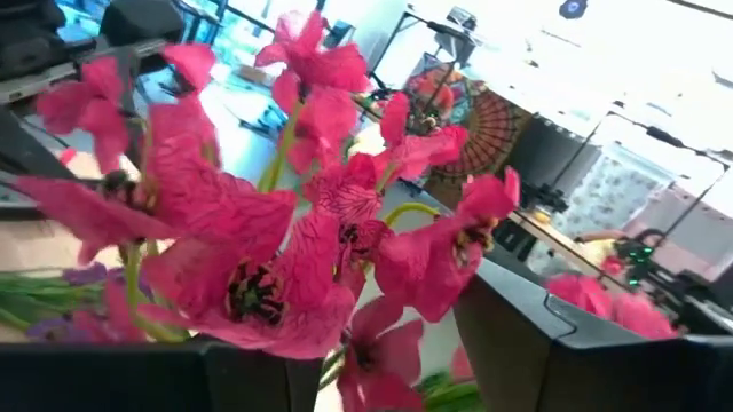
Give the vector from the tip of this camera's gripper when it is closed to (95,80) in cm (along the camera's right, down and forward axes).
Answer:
(-17.1, -9.1, 11.1)

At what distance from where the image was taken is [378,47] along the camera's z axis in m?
5.052

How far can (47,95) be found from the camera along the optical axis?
0.216 meters

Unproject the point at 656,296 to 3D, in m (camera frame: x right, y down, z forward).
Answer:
(2.141, 0.696, 2.698)

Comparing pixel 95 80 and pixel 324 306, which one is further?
pixel 95 80

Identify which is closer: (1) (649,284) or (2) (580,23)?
(1) (649,284)

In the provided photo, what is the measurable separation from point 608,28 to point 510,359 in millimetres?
5302

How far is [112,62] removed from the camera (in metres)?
0.227

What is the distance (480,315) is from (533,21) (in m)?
5.576

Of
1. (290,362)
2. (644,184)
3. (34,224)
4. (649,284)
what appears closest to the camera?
(290,362)

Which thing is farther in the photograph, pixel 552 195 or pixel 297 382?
pixel 552 195

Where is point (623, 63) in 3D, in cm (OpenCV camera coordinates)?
(294.3, -157.4, 418.5)

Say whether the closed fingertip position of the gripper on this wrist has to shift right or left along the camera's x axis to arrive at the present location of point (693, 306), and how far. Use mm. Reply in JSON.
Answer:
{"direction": "right", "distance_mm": 2239}

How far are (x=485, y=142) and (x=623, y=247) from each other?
8.457 feet

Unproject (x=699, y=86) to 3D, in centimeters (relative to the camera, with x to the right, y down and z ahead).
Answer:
(329.4, -113.7, 362.7)

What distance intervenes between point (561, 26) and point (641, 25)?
35.01 inches

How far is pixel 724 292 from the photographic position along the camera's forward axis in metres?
2.439

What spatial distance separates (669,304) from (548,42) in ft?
11.133

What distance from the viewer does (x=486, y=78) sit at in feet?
16.230

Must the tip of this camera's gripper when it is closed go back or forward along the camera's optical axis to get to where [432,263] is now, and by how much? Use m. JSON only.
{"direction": "back", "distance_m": 0.018}

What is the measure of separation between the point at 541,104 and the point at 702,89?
61.05 inches

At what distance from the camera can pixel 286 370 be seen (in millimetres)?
62

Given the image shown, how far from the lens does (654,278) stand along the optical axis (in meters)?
2.711

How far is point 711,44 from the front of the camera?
3.465m

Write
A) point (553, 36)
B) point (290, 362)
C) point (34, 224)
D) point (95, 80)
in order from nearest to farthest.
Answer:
point (290, 362)
point (95, 80)
point (34, 224)
point (553, 36)

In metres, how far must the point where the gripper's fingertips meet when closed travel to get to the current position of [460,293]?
0.022

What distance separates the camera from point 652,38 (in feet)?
12.607
